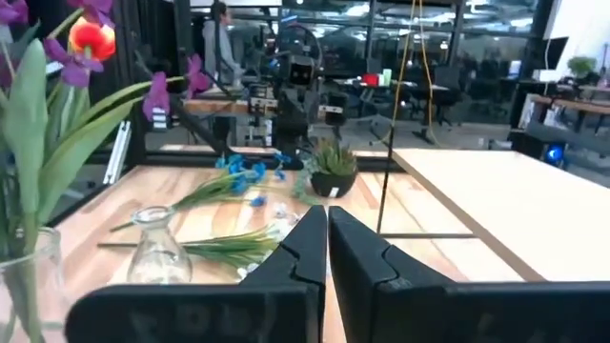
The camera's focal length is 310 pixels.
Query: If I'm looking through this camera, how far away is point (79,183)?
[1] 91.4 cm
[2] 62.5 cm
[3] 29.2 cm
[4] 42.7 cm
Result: [2] 62.5 cm
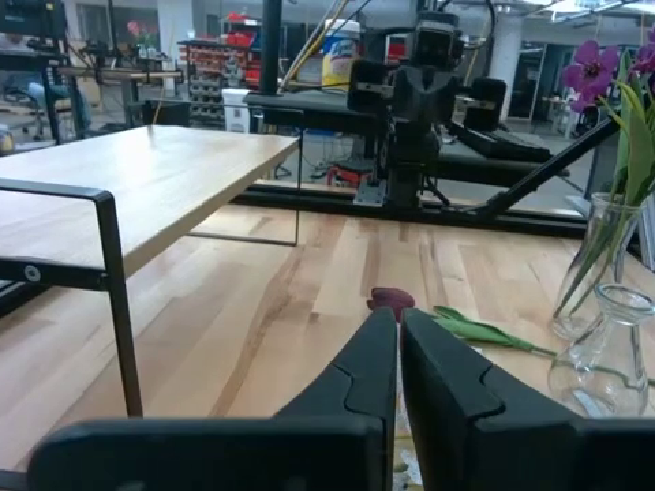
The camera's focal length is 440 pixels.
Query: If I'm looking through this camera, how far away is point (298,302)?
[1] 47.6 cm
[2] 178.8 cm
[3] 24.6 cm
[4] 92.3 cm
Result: [1] 47.6 cm
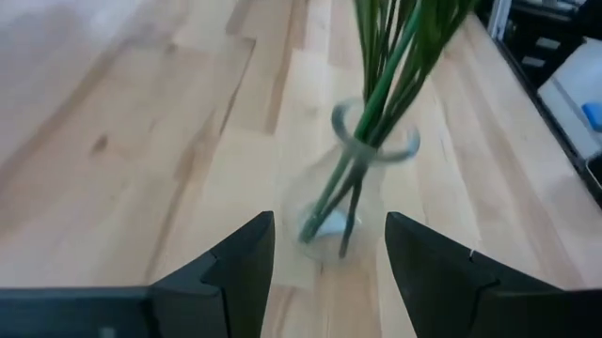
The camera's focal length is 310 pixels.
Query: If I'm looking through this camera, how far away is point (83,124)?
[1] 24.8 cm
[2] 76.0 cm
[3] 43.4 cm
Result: [1] 24.8 cm
